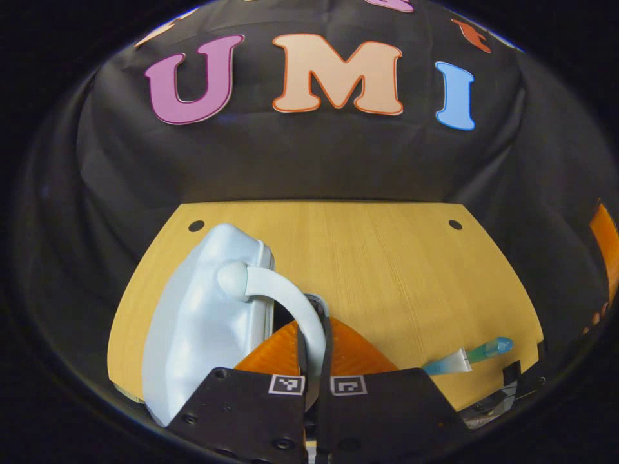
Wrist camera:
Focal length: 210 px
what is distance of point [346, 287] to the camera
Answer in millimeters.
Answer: 408 millimeters
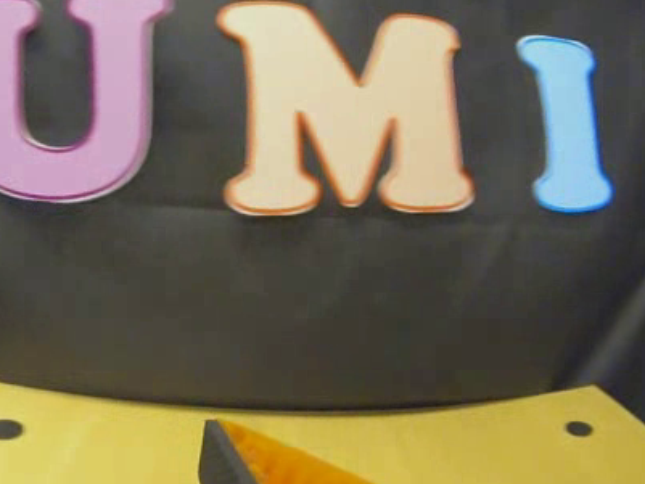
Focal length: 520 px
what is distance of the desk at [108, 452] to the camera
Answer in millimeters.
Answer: 522 millimeters
